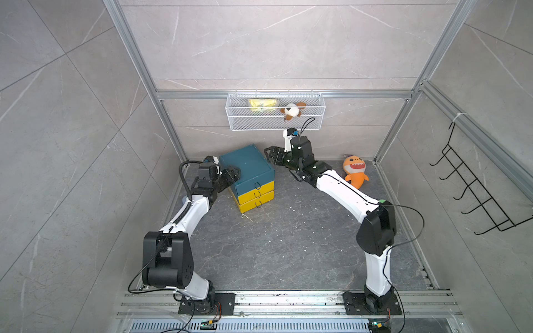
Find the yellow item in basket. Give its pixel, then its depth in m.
(256, 105), 0.855 m
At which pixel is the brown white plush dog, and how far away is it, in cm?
(291, 110), 87.3 cm
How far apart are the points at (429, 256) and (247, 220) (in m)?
0.820
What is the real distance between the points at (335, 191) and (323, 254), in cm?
40.1
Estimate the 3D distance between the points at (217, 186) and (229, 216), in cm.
29.9
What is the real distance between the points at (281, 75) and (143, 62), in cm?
57.6
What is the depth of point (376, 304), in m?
0.650
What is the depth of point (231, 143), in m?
1.176
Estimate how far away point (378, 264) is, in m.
0.567
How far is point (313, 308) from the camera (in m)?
0.743
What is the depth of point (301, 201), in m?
1.047
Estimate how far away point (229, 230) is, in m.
0.947
